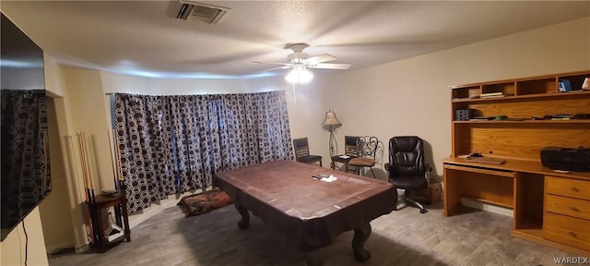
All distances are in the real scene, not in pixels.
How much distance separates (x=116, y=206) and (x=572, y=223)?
16.3 ft

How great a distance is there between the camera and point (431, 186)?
12.1 ft

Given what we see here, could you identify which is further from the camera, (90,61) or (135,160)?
(135,160)

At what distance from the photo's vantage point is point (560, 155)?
2.48m

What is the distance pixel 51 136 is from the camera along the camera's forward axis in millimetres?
2877

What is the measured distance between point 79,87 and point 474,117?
4.99 meters

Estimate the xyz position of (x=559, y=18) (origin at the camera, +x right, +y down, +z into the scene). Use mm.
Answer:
(2548, -1098, 2482)

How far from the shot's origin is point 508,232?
2.79 m

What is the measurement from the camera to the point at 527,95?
2727 mm

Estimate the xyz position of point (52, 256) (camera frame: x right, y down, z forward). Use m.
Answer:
(-2.74, 1.39, 2.91)

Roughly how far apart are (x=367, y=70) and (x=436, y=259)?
10.4 feet

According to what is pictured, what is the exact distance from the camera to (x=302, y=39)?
254 centimetres

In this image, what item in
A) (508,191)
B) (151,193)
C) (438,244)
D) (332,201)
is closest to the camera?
(332,201)

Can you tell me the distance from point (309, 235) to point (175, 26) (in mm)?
1870

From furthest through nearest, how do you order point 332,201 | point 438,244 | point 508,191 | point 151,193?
point 151,193 > point 508,191 > point 438,244 > point 332,201

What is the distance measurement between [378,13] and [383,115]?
2.73m

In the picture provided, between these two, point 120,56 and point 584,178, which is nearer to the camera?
point 584,178

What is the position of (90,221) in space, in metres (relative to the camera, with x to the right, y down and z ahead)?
(-2.34, 1.01, 2.95)

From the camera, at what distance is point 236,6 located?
1727 millimetres

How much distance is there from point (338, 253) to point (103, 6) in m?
2.76

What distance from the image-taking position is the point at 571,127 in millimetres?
2701

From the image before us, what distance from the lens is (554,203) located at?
8.05ft
